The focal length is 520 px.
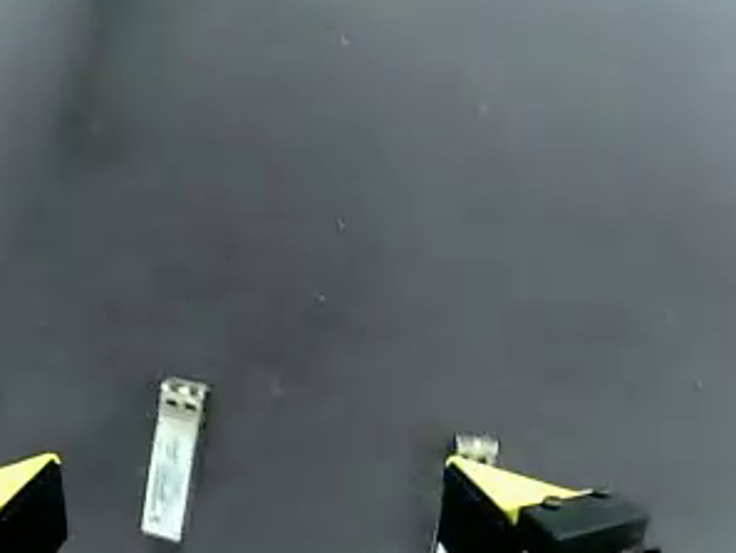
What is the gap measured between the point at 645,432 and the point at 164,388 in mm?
175

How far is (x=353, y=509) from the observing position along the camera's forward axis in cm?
16.2

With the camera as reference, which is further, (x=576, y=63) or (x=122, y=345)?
(x=576, y=63)

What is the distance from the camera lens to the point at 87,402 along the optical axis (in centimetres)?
15.9

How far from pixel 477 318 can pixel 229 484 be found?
99mm

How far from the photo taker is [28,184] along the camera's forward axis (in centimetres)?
16.9

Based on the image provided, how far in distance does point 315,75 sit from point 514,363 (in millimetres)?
123

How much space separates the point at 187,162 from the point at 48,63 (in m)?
0.085

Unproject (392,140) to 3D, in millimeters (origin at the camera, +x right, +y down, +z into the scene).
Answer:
(10, -48, 180)

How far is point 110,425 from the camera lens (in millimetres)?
159

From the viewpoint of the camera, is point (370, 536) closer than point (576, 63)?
Yes

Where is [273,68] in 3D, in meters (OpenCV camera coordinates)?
(-0.033, -0.078, 0.181)

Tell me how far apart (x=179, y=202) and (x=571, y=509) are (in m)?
0.152

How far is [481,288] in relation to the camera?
0.175 m

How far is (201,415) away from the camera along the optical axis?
0.157 metres

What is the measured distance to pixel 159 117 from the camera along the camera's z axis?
6.92 inches

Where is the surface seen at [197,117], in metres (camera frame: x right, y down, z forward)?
(-0.061, -0.058, 0.177)

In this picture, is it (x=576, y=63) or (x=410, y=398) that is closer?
(x=410, y=398)

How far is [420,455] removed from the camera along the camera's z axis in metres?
0.166

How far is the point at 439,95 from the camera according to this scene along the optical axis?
18.4 centimetres
